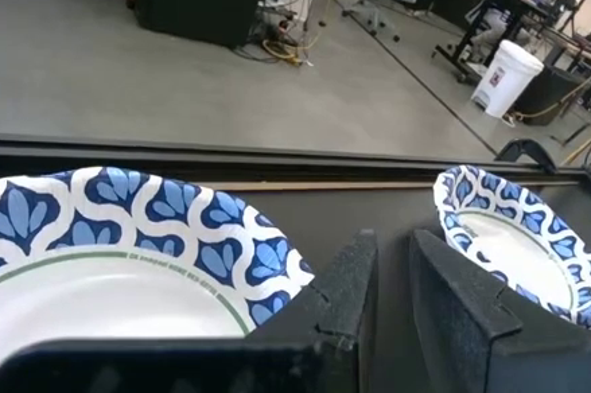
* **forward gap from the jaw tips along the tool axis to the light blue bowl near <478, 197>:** 307 millimetres.
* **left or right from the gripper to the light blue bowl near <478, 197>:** Right.
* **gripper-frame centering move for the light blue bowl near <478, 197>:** 112 millimetres to the right; 117 millimetres down.
